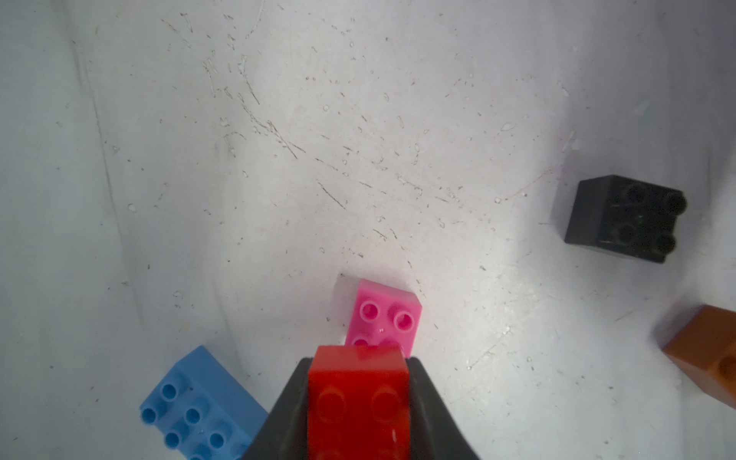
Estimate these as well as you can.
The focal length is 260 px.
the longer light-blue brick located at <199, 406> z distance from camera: 12.6 cm.
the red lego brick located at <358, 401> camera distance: 7.6 cm.
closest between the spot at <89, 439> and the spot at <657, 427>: The spot at <657, 427>.
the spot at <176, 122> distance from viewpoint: 14.7 cm.
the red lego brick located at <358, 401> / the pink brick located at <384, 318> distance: 4.7 cm.
